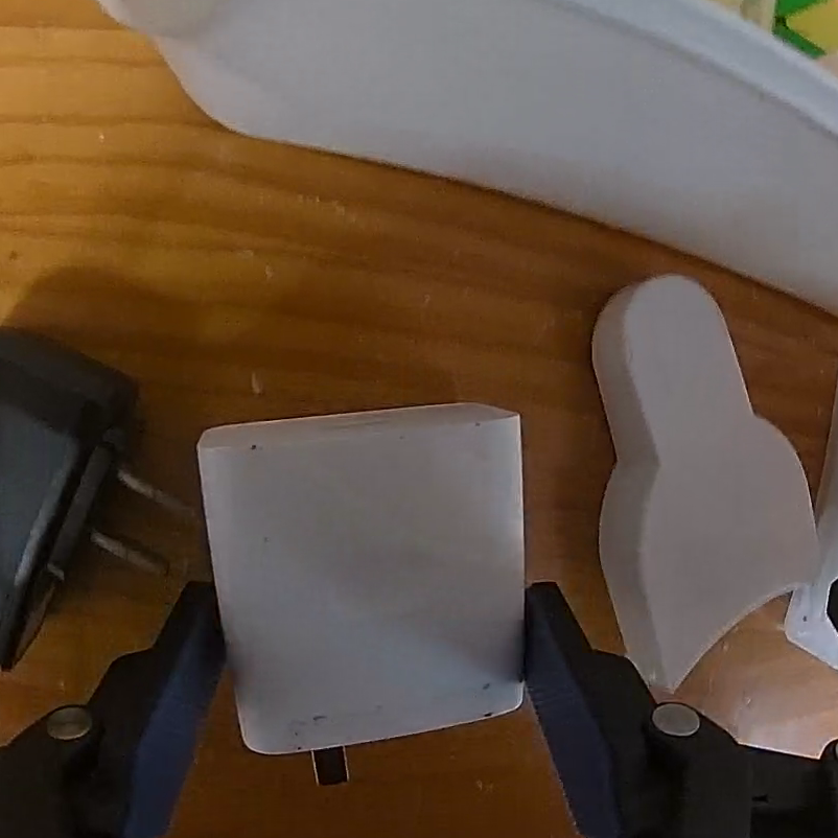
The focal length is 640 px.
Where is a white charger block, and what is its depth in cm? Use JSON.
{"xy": [367, 542], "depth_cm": 9.6}
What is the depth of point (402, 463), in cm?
9.5
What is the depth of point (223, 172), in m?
0.116
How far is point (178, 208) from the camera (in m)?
0.115
